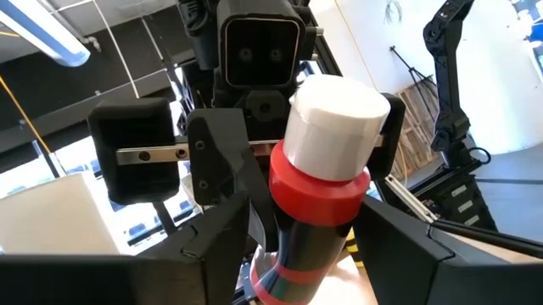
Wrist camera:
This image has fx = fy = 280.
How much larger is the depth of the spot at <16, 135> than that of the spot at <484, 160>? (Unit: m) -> 1.98 m
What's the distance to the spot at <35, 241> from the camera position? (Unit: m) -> 0.43 m
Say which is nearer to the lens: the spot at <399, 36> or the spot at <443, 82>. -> the spot at <443, 82>
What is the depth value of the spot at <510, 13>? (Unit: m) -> 2.48 m
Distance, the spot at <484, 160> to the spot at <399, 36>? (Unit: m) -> 3.02 m
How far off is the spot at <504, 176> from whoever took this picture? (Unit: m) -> 2.32 m
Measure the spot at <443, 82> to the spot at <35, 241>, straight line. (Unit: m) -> 0.89 m
